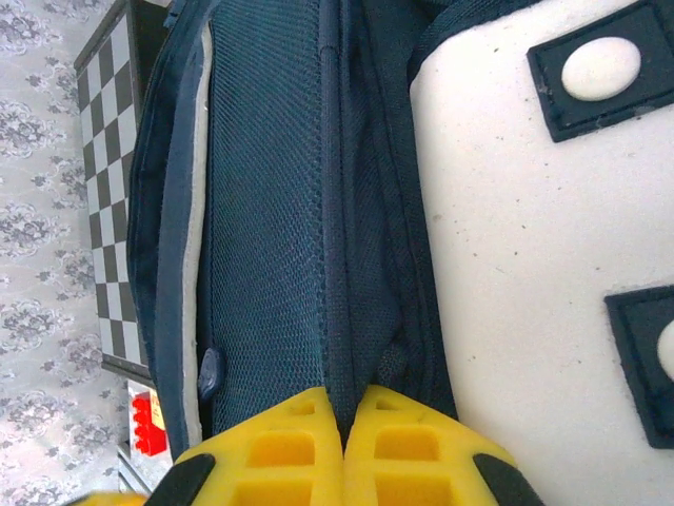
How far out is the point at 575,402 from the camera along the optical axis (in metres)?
0.068

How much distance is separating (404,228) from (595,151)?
0.040m

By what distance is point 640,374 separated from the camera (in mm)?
62

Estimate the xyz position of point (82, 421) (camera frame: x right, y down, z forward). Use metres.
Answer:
(-0.349, 0.229, 0.554)

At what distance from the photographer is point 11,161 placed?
47.2 centimetres

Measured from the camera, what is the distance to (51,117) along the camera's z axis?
1.624ft

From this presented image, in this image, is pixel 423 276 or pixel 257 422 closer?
pixel 257 422

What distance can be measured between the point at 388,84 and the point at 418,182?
0.024 metres

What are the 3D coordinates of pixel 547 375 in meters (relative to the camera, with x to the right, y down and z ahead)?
(0.036, 0.021, 0.070)

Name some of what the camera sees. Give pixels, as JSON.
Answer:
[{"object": "backpack", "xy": [263, 211]}]

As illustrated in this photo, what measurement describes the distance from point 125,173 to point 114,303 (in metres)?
0.142

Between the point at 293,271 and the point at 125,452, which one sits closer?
the point at 293,271

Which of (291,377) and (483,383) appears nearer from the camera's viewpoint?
(483,383)

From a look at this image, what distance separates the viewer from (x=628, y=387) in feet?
0.207

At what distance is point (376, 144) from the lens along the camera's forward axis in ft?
0.303

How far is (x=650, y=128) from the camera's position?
0.062 m

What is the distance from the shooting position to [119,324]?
42.6cm

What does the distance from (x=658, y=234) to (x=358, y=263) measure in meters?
0.050
